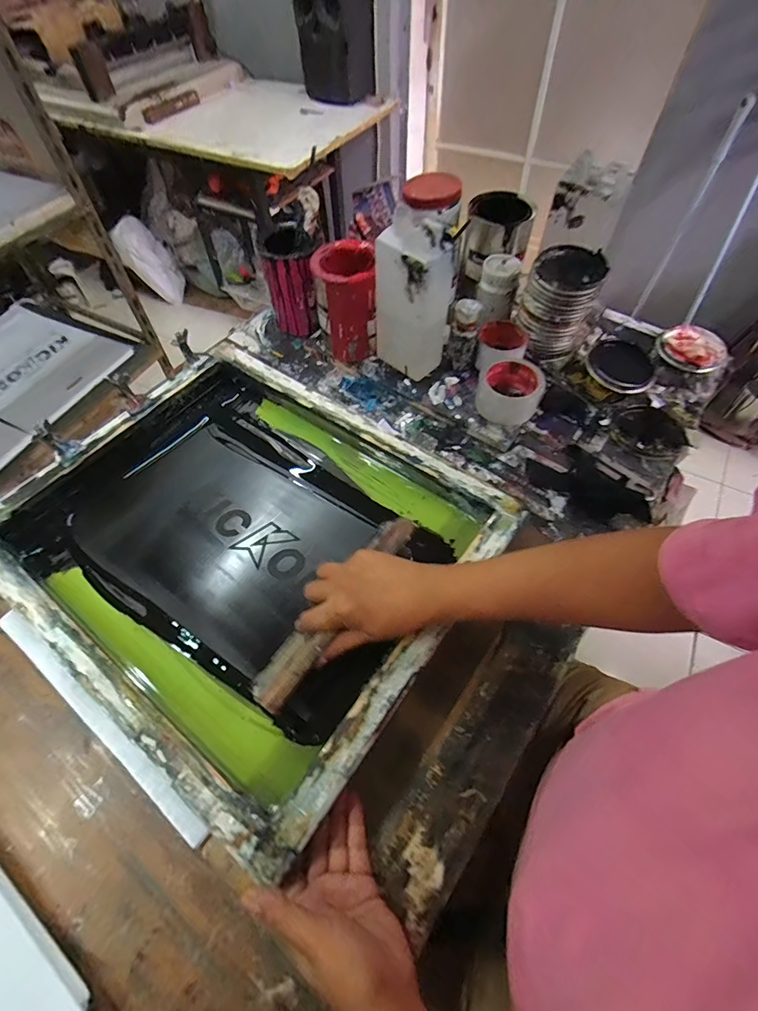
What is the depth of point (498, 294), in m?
0.691
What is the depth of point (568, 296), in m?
0.619
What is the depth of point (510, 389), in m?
0.621
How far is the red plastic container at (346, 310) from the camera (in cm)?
69.4
